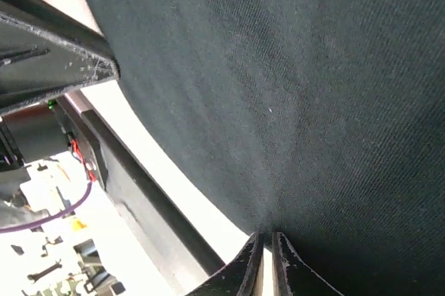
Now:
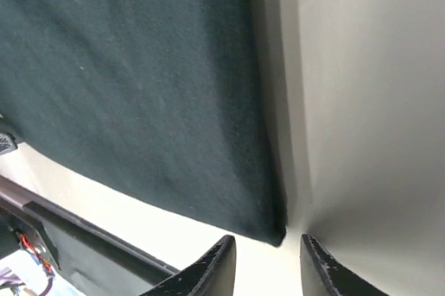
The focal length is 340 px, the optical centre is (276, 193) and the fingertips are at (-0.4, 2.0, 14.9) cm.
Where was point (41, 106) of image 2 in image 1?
[161, 78]
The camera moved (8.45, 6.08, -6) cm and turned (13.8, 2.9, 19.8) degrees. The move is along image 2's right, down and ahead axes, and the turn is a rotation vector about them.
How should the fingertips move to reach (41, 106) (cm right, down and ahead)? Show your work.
Match in image 1: (161, 78)
Lens distortion: small
Corrected for the turn = (161, 78) rotated by (-13.8, -2.9, -19.8) degrees = (128, 208)
Shift in y = 208 - 106 = 102 px
Pixels from centre = 208 - 193 = 15 px
Depth = (focal length * move down - pixels from centre * move ahead) / shift = (340 * 6.08 - 15 * (-6)) / 102 = (2067.2 - (-90)) / 102 = 2157.2 / 102 = 21.1 cm
Right of the camera: about -14.8 cm
Down from the camera: about -5.5 cm
Offset = (right, down, depth) - fingertips = (-14.8, -5.5, 21.1) - (-0.4, 2.0, 14.9) = (-14.4, -7.5, 6.2) cm
Between the fingers? no
